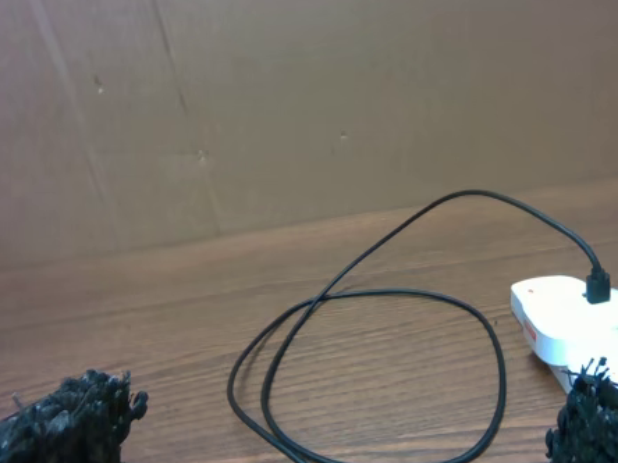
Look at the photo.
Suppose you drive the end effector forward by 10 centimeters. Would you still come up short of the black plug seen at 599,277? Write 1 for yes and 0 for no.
1

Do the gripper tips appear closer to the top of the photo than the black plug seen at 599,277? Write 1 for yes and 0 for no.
0.

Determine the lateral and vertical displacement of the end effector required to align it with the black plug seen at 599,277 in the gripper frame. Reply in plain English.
Aligning the claw with the black plug seen at 599,277 in gripper coordinates takes 16.6 centimeters right and 8.1 centimeters down.

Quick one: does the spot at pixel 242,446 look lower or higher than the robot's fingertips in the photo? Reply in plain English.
In the photo, the spot at pixel 242,446 appears lower than the robot's fingertips.

